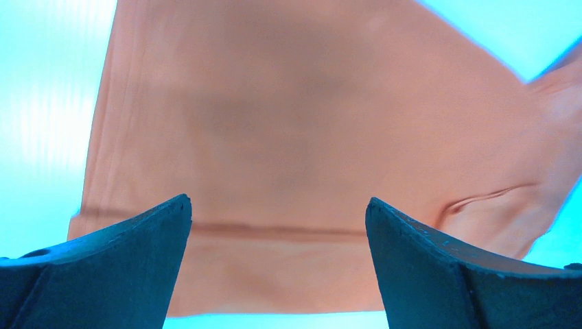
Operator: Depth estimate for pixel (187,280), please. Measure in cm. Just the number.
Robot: 27.8
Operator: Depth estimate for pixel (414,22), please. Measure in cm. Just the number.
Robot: 24.3
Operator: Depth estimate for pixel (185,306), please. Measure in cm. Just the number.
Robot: 29.0
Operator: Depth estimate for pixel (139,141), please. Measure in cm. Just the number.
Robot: 21.3
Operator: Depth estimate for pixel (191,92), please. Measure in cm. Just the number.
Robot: 21.0
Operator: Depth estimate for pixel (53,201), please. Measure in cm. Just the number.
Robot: 21.1
